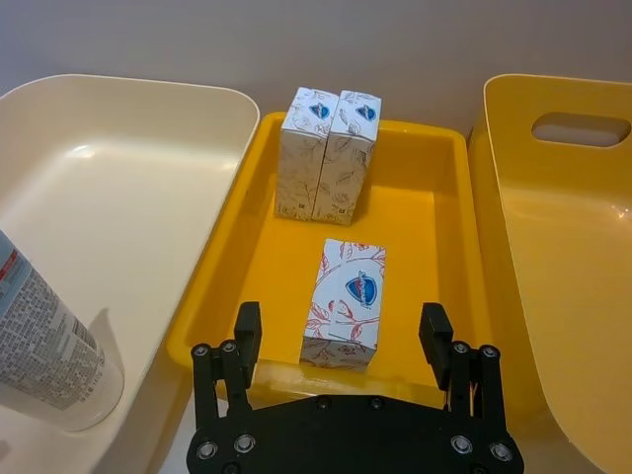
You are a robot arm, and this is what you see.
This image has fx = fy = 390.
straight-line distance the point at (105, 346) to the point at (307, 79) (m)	0.277
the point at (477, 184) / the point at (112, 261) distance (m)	0.305
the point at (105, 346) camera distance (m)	0.285
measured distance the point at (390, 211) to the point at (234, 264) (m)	0.163
